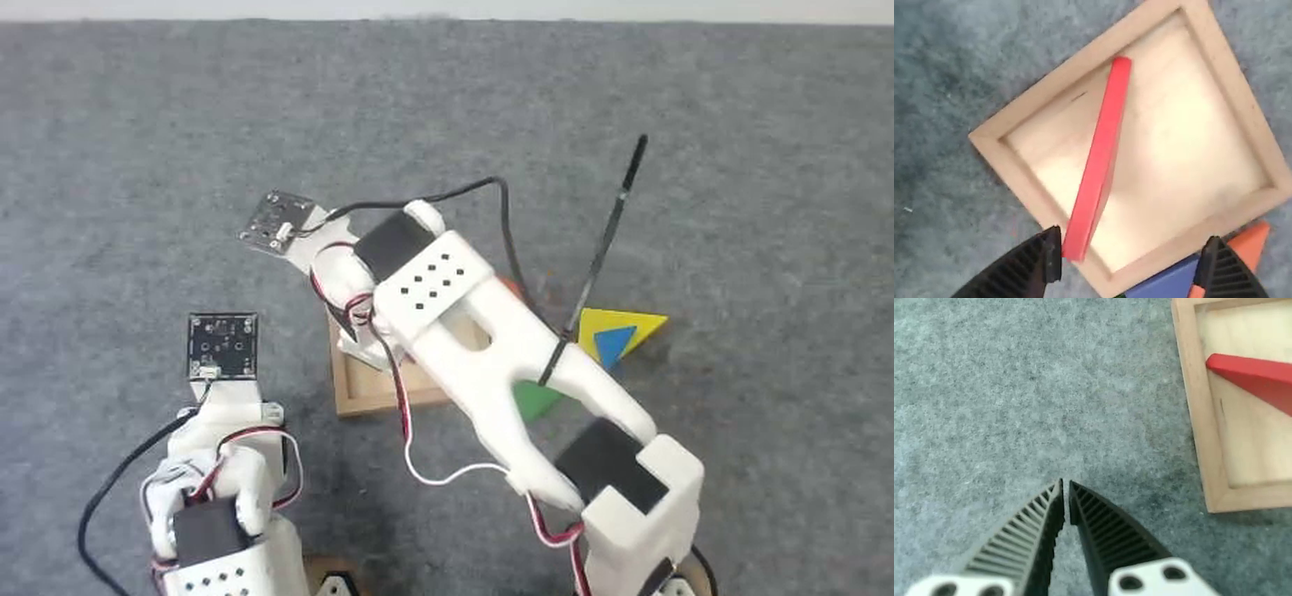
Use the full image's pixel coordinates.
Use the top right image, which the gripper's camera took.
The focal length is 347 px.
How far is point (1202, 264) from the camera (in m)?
0.11
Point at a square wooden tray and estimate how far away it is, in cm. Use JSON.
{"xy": [1241, 95], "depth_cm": 16.8}
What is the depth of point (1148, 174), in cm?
18.4
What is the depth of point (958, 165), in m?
0.18
